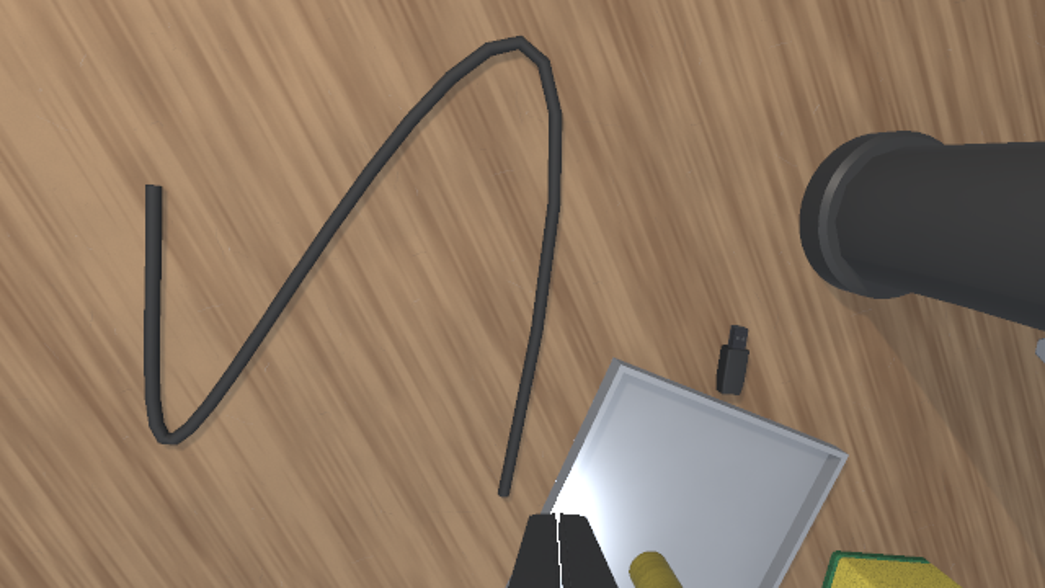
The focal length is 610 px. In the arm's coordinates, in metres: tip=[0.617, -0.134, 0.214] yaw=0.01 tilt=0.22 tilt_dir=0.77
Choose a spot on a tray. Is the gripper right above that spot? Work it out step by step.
Tray: at (691, 482)
Where the gripper would land: (483, 326)
Gap right in the picture ≈ 0.123 m
Gap up in the picture ≈ -0.095 m
Picture right, in the arm's axes = (cos(yaw), sin(yaw)) = (cos(0.01), sin(0.01)) = (1.000, 0.010)
Picture up, in the arm's axes = (-sin(yaw), cos(yaw)) = (-0.010, 1.000)
Move = gap right × picture right + gap up × picture up = 0.123 × (1.000, 0.010) + (-0.095) × (-0.010, 1.000) = (0.124, -0.094) m
New position = tip + move = (0.617, -0.134) + (0.124, -0.094) = (0.741, -0.228) m
Distance to move = √(0.124² + (-0.094)²) = 0.156 m
Lined up (within 0.02 m)? 0.156 ≥ 0.02, so no
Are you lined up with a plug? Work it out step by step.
Plug: at (732, 363)
Where the gripper would land: (483, 326)
Gap right in the picture ≈ 0.138 m
Gap up in the picture ≈ -0.020 m
Picture right, in the arm's axes = (cos(yaw), sin(yaw)) = (cos(0.01), sin(0.01)) = (1.000, 0.010)
Picture up, in the arm's axes = (-sin(yaw), cos(yaw)) = (-0.010, 1.000)
Move = gap right × picture right + gap up × picture up = 0.138 × (1.000, 0.010) + (-0.020) × (-0.010, 1.000) = (0.138, -0.019) m
New position = tip + move = (0.617, -0.134) + (0.138, -0.019) = (0.755, -0.153) m
Distance to move = √(0.138² + (-0.019)²) = 0.139 m
Lined up (within 0.02 m)? 0.139 ≥ 0.02, so no
